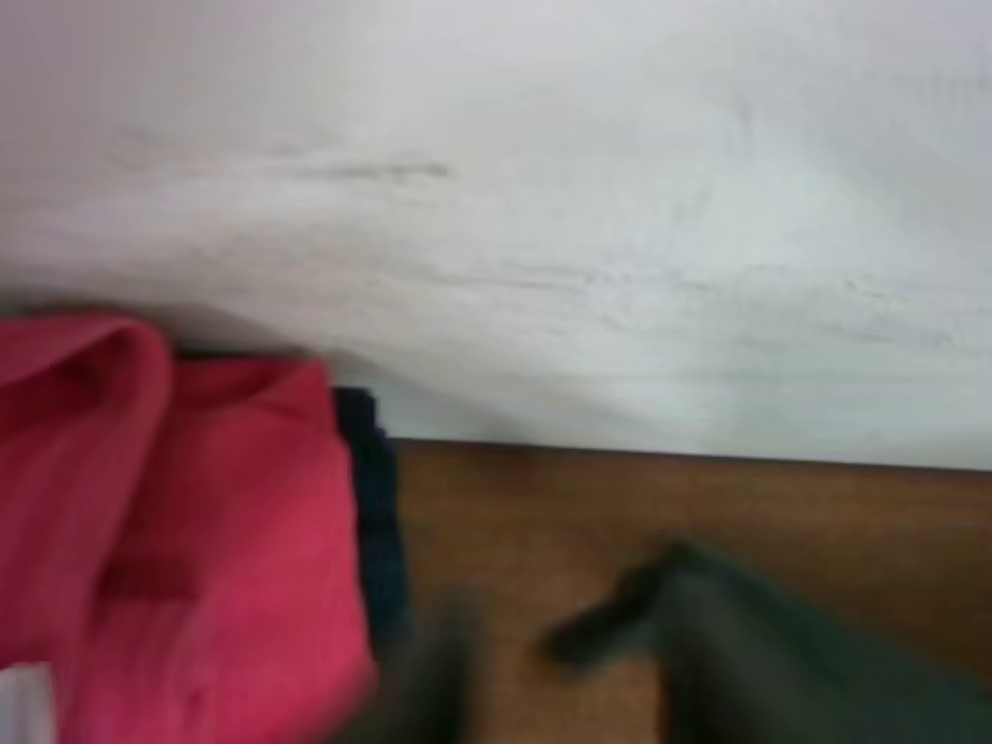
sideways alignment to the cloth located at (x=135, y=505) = left by 11.0 centimetres
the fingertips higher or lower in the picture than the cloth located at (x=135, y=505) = lower
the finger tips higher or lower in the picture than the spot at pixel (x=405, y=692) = higher
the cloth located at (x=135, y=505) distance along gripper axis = 6.3 centimetres
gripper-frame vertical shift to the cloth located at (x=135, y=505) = down by 3.0 centimetres
